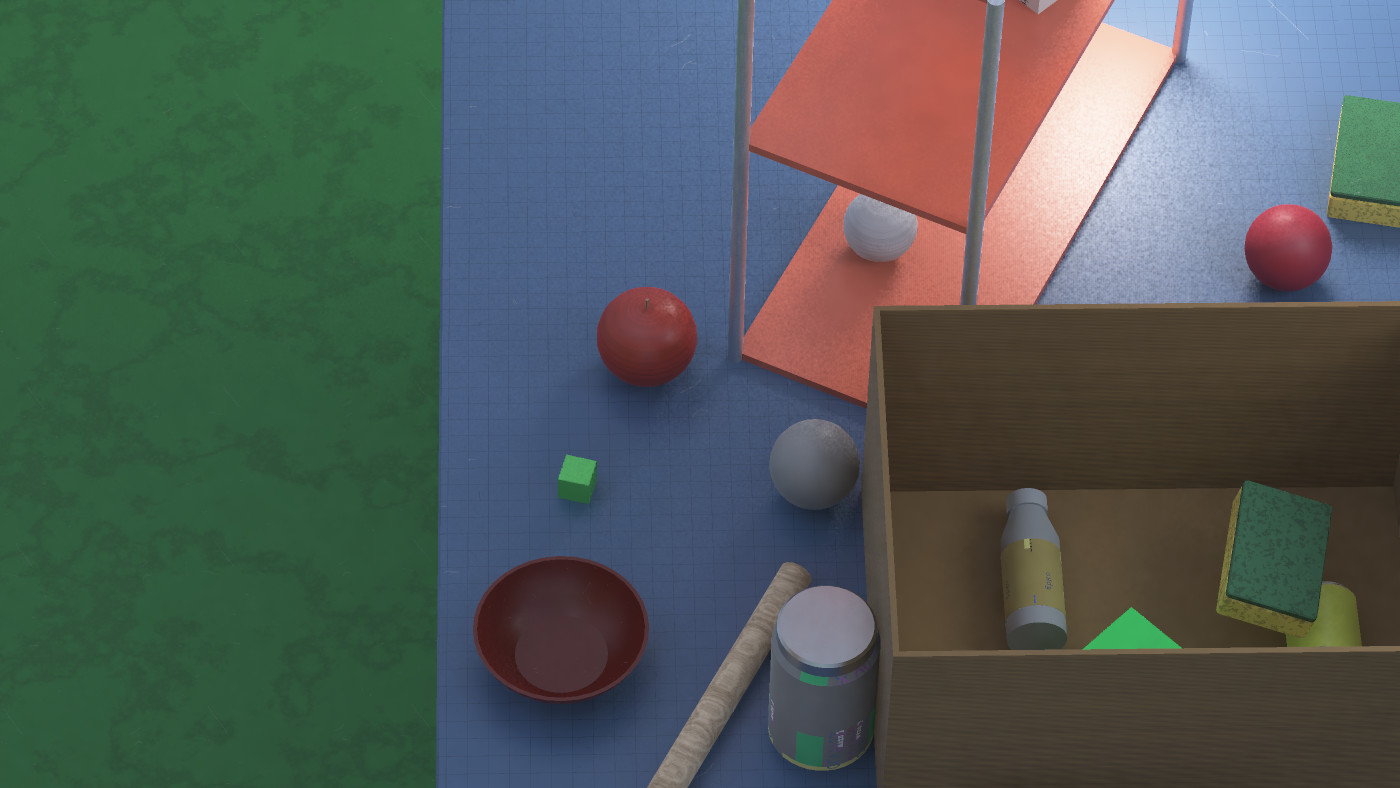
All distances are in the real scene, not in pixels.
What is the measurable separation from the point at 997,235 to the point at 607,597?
0.461 meters

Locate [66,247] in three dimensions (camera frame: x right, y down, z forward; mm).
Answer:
(-589, -136, 4608)

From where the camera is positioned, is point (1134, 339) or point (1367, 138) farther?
point (1367, 138)

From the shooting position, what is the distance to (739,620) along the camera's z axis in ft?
11.835

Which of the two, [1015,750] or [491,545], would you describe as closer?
[1015,750]

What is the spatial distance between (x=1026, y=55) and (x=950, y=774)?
1.774 feet

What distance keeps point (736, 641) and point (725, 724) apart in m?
0.066

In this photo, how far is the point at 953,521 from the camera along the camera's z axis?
3.660 metres

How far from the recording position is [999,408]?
3598 millimetres

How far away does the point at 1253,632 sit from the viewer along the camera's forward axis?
11.822ft

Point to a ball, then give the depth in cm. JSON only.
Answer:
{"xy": [878, 229], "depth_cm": 376.0}

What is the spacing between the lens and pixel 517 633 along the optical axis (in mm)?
3590

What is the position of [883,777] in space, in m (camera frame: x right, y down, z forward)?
(0.128, 0.266, 3.442)

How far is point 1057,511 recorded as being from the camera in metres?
3.667

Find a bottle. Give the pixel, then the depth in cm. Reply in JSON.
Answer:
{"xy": [1032, 575], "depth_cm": 357.8}

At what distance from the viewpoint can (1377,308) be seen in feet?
11.528

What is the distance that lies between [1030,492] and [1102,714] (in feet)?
0.947

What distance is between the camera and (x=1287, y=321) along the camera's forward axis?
3.523m
